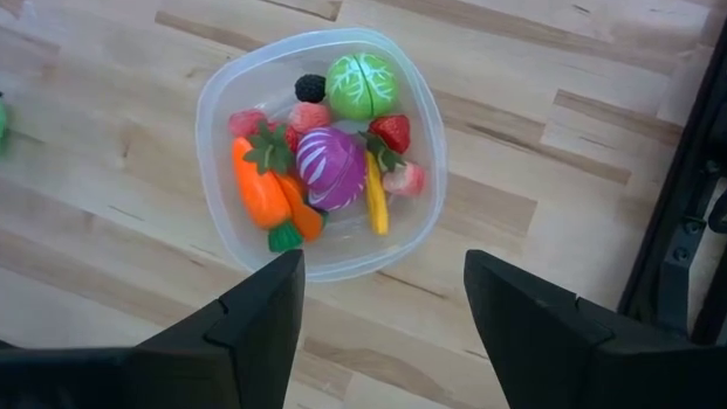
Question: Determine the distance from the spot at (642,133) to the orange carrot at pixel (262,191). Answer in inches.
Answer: 11.3 inches

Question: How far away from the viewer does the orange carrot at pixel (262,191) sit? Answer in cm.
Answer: 27.3 centimeters

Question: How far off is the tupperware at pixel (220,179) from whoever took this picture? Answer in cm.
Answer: 32.2 centimeters

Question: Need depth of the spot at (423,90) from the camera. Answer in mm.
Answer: 302 millimeters

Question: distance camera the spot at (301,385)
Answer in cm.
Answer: 32.0 centimeters

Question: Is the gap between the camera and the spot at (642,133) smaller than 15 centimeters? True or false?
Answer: false

